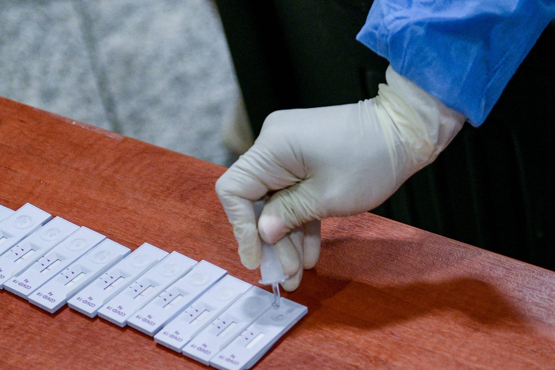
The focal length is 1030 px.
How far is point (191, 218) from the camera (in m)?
0.71
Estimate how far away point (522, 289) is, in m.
0.63
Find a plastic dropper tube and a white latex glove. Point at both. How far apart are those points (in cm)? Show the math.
Plastic dropper tube: at (270, 261), depth ≈ 62.8 cm
White latex glove: at (331, 168), depth ≈ 61.2 cm
Offset in the image plane ≈ 6.8 cm
Depth offset = 62.8 - 61.2 = 1.6 cm
Straight-line distance = √(offset in the image plane² + depth offset²) = √(6.8² + 1.6²) = 7.0 cm
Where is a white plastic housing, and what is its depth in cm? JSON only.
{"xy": [77, 275], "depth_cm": 65.8}
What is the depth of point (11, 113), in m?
0.83
